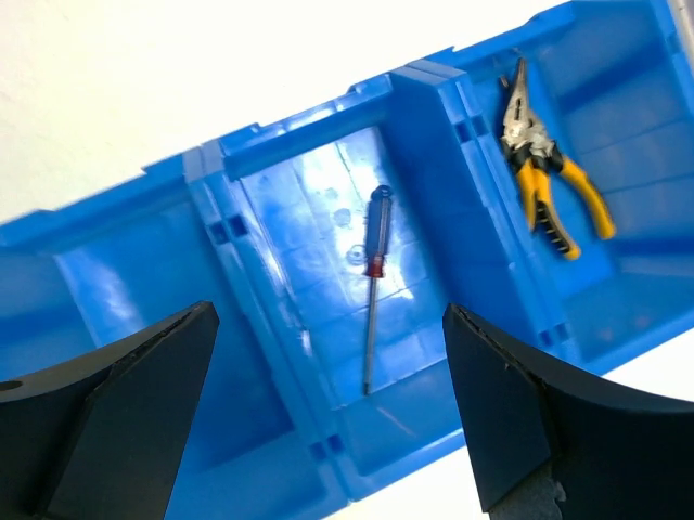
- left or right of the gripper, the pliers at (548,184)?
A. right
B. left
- A.
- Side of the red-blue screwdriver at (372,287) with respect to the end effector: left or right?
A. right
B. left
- A.
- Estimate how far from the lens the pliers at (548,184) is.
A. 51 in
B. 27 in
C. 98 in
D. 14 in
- D.
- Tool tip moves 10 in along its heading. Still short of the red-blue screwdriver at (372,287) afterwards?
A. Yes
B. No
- B.
